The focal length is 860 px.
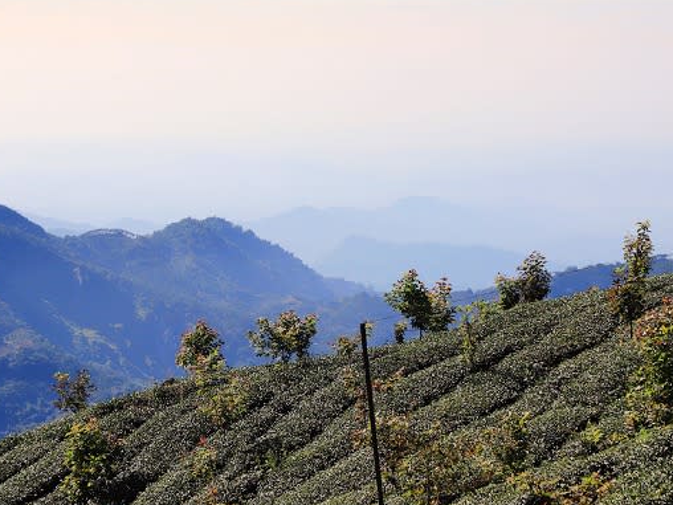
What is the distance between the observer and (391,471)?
36878mm

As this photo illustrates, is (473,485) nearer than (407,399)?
Yes

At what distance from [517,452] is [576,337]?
1593cm

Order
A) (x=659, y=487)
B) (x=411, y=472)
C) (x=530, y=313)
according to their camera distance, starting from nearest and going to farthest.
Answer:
1. (x=659, y=487)
2. (x=411, y=472)
3. (x=530, y=313)

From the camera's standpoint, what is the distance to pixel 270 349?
63.9 metres

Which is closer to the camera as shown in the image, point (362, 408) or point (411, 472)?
point (411, 472)

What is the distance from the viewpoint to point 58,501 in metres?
48.2

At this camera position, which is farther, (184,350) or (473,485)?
(184,350)

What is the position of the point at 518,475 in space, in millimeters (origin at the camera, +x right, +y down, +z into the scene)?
(6741, 8264, 32333)

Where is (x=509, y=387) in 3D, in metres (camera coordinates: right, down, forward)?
(9.03, 7.08, 45.59)

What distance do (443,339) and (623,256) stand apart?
526 inches

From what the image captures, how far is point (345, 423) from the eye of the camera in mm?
47937

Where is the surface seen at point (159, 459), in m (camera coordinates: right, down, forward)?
(-10.34, 12.08, 50.07)

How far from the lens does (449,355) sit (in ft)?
176

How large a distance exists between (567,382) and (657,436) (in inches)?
485

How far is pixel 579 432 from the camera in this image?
1450 inches

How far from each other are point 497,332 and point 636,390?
63.6 ft

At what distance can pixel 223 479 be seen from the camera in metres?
45.3

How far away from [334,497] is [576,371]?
14.2 meters

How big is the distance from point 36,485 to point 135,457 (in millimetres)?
6159

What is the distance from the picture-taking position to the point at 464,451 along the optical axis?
37.8 m

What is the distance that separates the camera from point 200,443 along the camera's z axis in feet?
167

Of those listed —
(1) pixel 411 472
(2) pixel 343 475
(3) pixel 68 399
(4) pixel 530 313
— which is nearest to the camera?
(1) pixel 411 472
